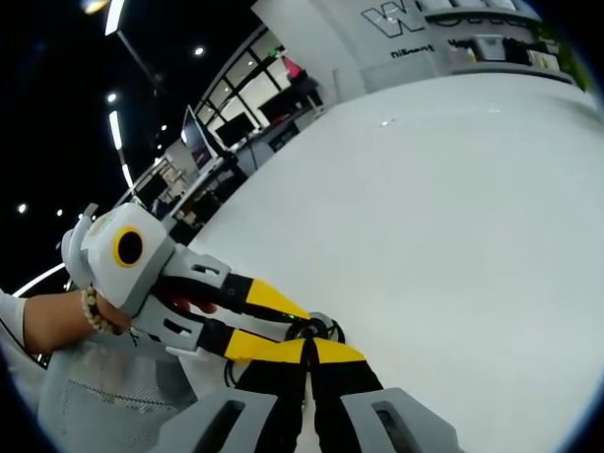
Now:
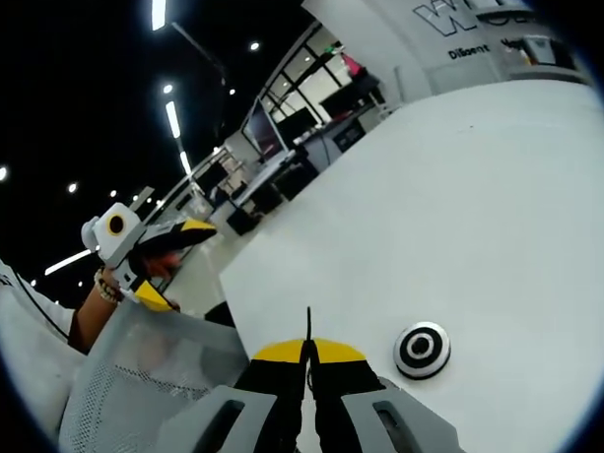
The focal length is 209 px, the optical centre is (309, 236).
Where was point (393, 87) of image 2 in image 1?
[331, 88]
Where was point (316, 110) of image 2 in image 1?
[255, 115]
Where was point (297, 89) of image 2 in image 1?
[237, 94]
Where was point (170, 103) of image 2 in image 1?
[114, 113]
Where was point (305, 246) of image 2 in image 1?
[228, 250]
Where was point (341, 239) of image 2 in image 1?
[257, 240]
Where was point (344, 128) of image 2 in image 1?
[280, 132]
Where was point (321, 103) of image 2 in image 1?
[260, 108]
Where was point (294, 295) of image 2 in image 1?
hidden
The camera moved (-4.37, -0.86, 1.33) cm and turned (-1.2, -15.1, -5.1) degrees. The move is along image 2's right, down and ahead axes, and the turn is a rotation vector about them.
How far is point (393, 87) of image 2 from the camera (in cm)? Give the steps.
Match in image 1: (331, 88)
Lens distortion: too large to triangulate
Depth by eye ≈ 164.2 cm
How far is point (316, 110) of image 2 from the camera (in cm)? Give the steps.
Match in image 1: (255, 115)
Lens distortion: too large to triangulate
Depth by eye ≈ 334.1 cm
